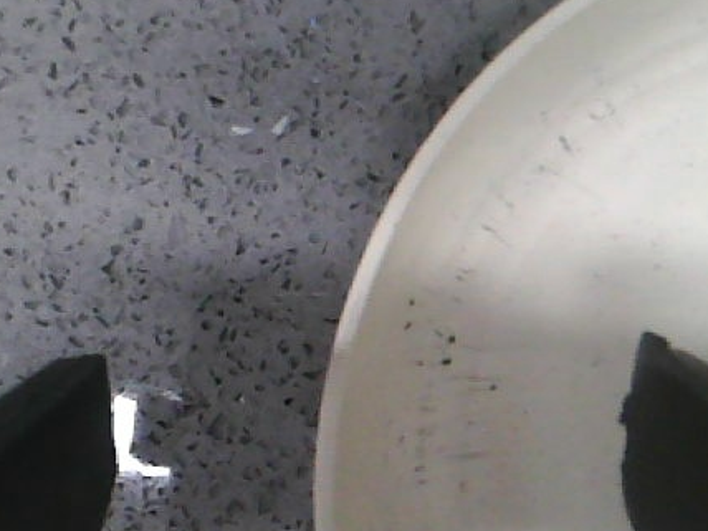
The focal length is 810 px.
The spot at (545, 326) lies at roughly 15.6 centimetres from the camera.
By my estimate, the spot at (670, 392) is 10.0 centimetres from the camera.
Along the camera's viewing axis, the spot at (516, 464) is 15.6 centimetres out.
Looking through the camera, the spot at (321, 373) is about 15.9 centimetres away.
The camera depth at the spot at (174, 399) is 15.9 centimetres.
The spot at (530, 62) has a depth from the camera of 13.2 centimetres.
The spot at (449, 128) has a depth from the camera of 13.0 centimetres.
